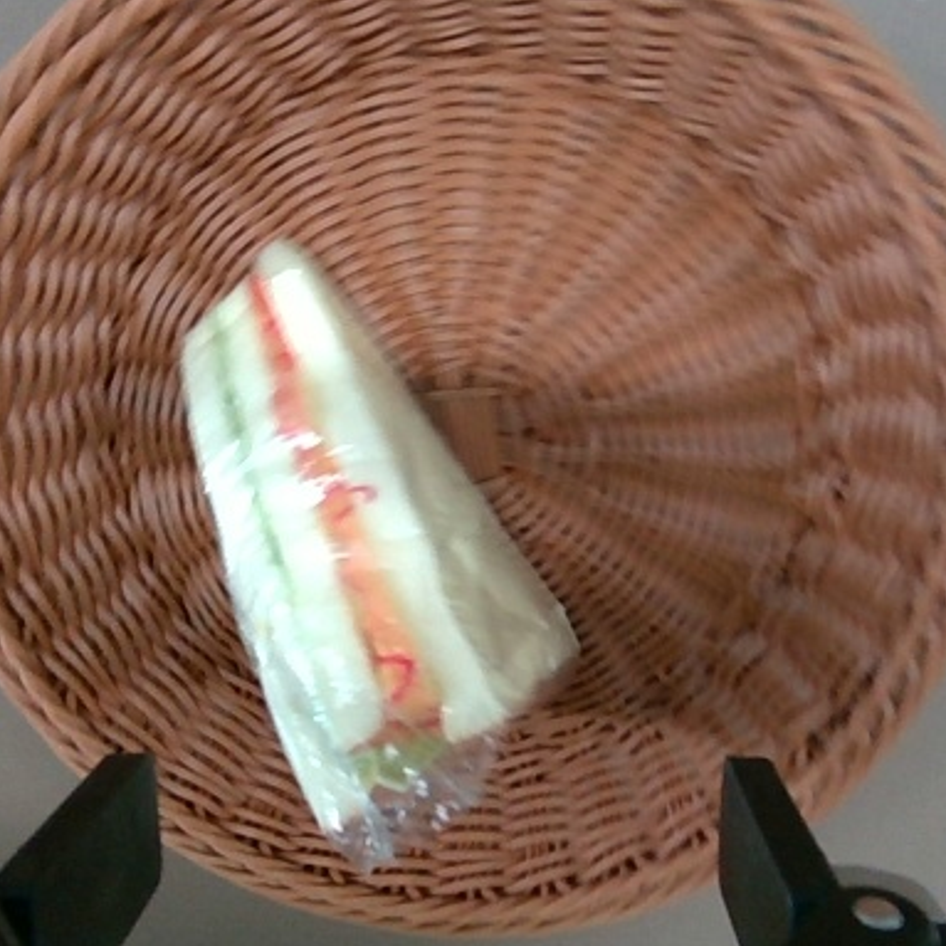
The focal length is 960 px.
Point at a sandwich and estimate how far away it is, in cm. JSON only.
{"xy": [361, 579], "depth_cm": 20.5}
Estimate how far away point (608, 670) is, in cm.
30.6
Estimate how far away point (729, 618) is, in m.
0.30
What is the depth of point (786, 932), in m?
0.11
